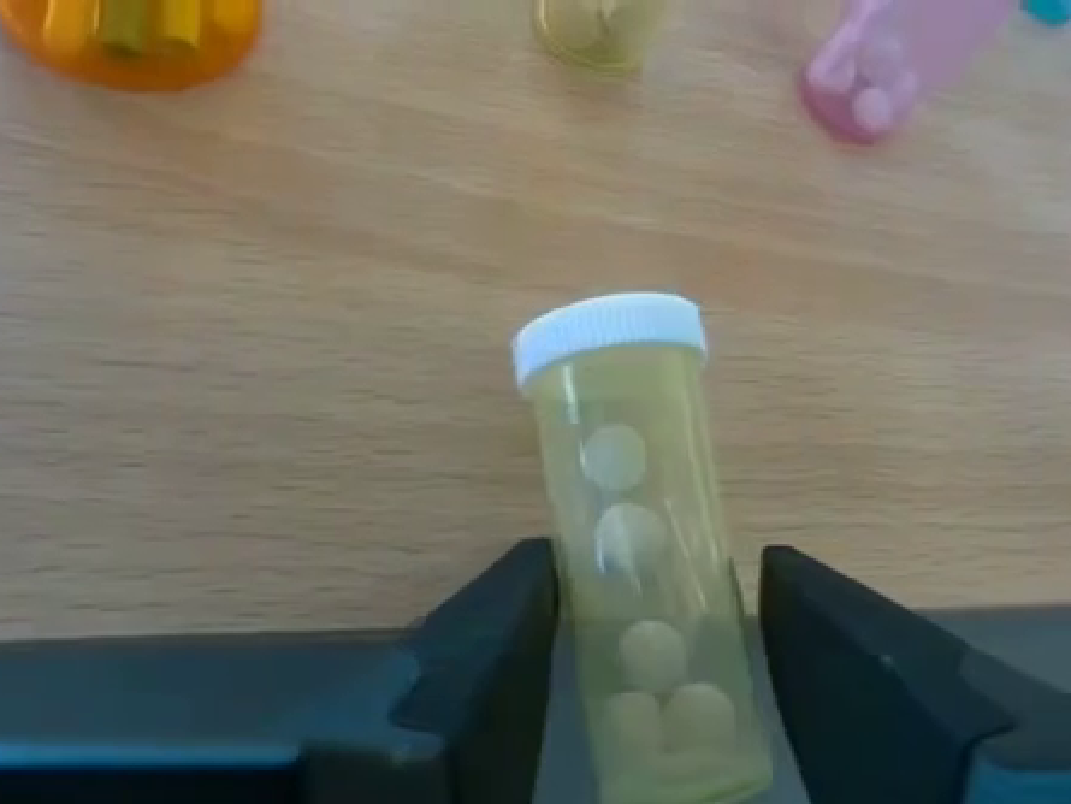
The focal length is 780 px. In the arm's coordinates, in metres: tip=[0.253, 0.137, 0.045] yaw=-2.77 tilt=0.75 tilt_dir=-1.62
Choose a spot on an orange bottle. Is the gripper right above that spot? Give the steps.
Orange bottle: at (123, 44)
Where the gripper would land: (658, 577)
Error right in the image ≈ -0.078 m
Error up in the image ≈ 0.071 m
Image right, in the arm's axes = (cos(yaw), sin(yaw)) = (cos(-2.77), sin(-2.77)) = (-0.932, -0.363)
Image up, in the arm's axes = (-sin(yaw), cos(yaw)) = (0.363, -0.932)
Move = error right × image right + error up × image up = -0.078 × (-0.932, -0.363) + 0.071 × (0.363, -0.932) = (0.098, -0.038) m
New position = tip + move = (0.253, 0.137) + (0.098, -0.038) = (0.351, 0.099) m
Distance to move = √(0.098² + (-0.038)²) = 0.105 m
Lined up (within 0.02 m)? 0.105 ≥ 0.02, so no
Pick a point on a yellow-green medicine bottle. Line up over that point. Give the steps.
Yellow-green medicine bottle: at (614, 350)
Where the gripper would land: (658, 577)
Error right in the image ≈ -0.012 m
Error up in the image ≈ 0.026 m
Image right, in the arm's axes = (cos(yaw), sin(yaw)) = (cos(-2.77), sin(-2.77)) = (-0.932, -0.363)
Image up, in the arm's axes = (-sin(yaw), cos(yaw)) = (0.363, -0.932)
Move = error right × image right + error up × image up = -0.012 × (-0.932, -0.363) + 0.026 × (0.363, -0.932) = (0.021, -0.020) m
New position = tip + move = (0.253, 0.137) + (0.021, -0.020) = (0.274, 0.117) m
Distance to move = √(0.021² + (-0.020)²) = 0.029 m
Lined up before the move (within 0.02 m)? 0.029 ≥ 0.02, so no
